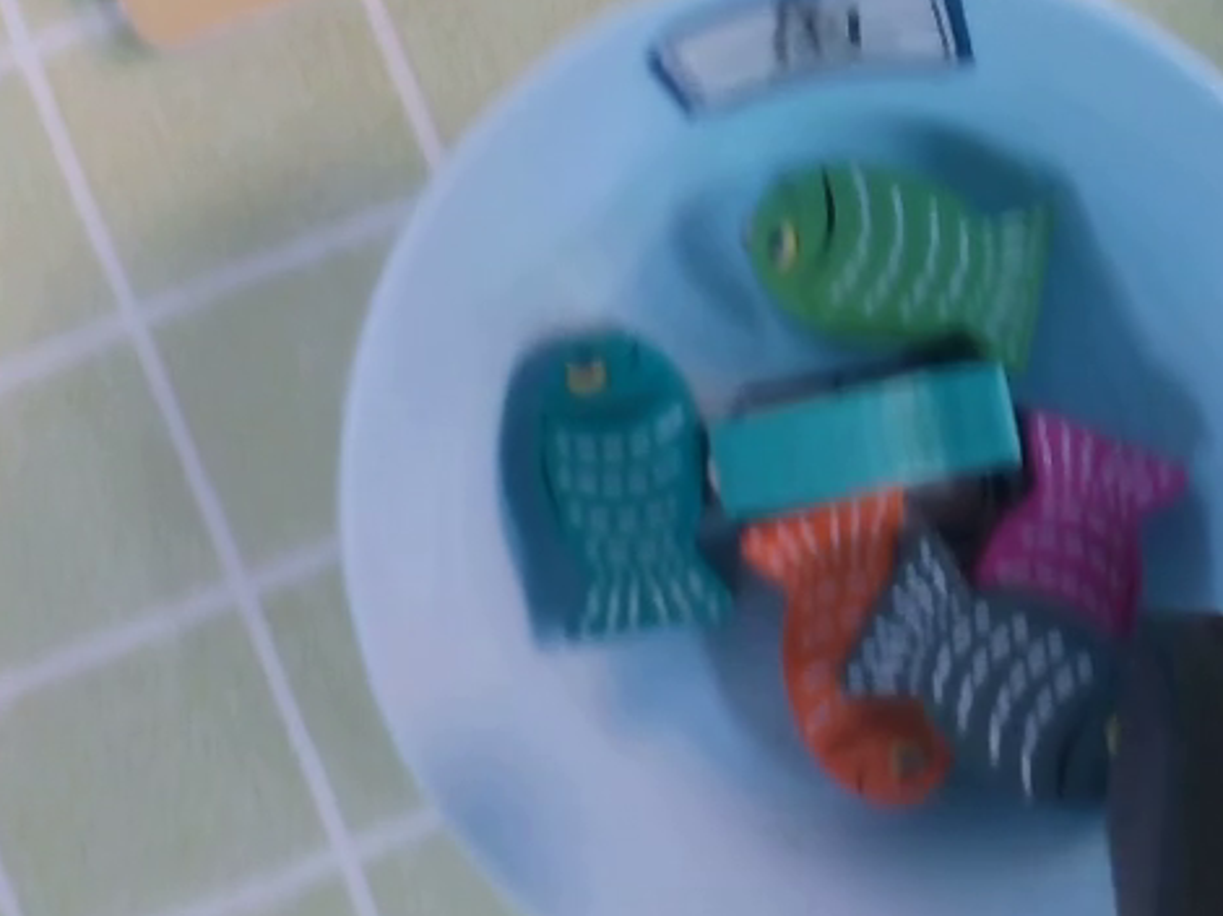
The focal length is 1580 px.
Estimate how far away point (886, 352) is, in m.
0.22
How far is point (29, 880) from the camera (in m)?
0.23
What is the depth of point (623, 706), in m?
0.22
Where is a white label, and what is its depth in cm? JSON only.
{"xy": [810, 29], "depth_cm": 19.2}
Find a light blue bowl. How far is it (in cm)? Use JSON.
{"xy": [1195, 258], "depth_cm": 19.9}
